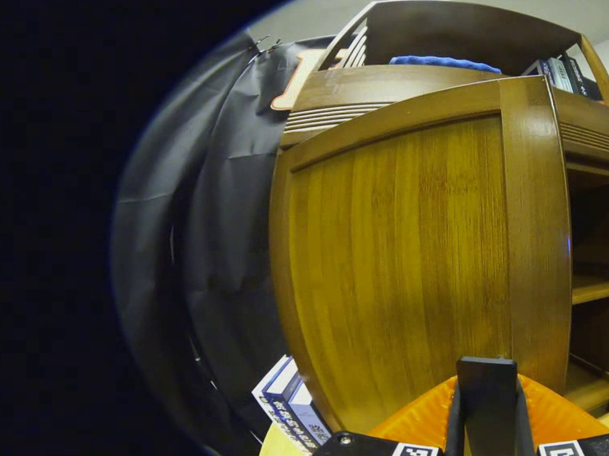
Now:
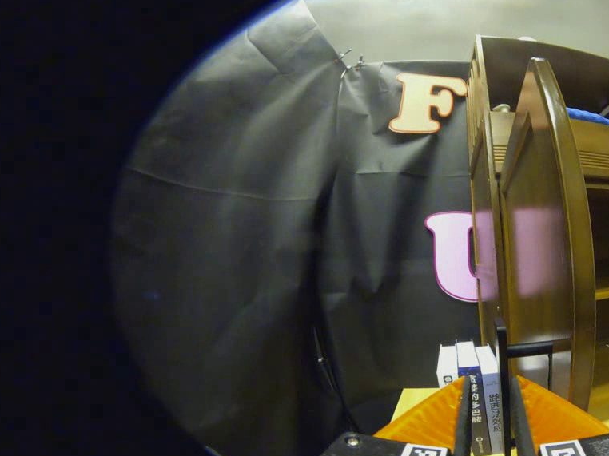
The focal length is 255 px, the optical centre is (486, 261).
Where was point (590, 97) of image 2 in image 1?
[510, 61]
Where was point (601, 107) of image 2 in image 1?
[521, 70]
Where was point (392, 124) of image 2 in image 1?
[274, 103]
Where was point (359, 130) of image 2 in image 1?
[243, 112]
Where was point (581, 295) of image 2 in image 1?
moved
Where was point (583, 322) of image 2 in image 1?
moved
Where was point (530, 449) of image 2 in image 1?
on the gripper
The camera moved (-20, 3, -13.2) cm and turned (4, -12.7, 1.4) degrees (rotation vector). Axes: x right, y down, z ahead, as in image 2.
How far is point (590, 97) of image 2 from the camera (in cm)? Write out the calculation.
Same point in image 1: (510, 61)
Lens distortion: too large to triangulate
Depth ≈ 68.8 cm
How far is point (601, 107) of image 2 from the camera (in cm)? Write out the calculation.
Same point in image 1: (521, 70)
Lens distortion: too large to triangulate
Depth ≈ 72.8 cm
